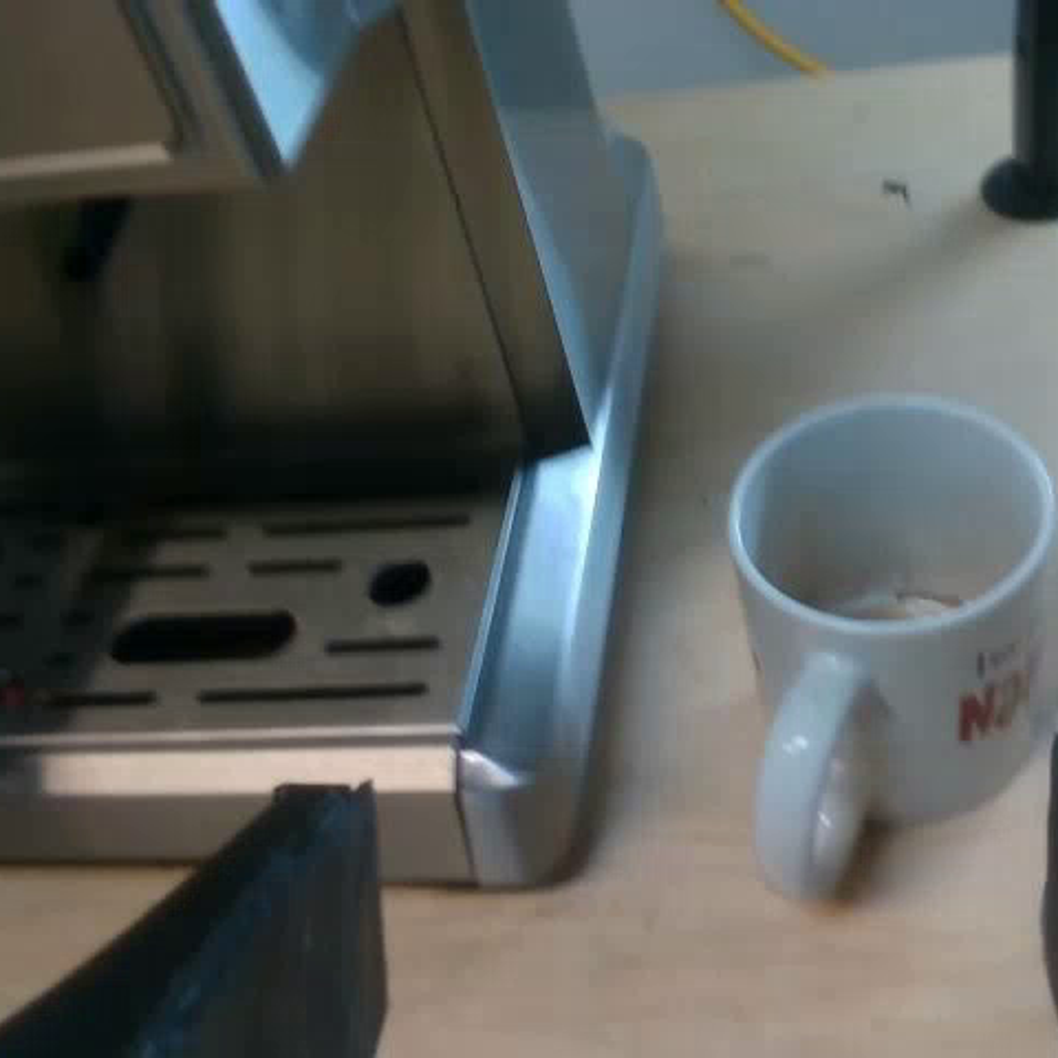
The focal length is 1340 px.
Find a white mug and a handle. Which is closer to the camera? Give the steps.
White mug: pixel (891, 523), depth ≈ 39.0 cm
Handle: pixel (818, 776), depth ≈ 30.7 cm
Compare the depths: 30.7 < 39.0
Closer to the camera: handle
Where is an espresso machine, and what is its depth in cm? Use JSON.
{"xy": [309, 263], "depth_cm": 39.1}
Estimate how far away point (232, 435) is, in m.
0.448
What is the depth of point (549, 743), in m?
0.361
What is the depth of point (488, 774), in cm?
34.8
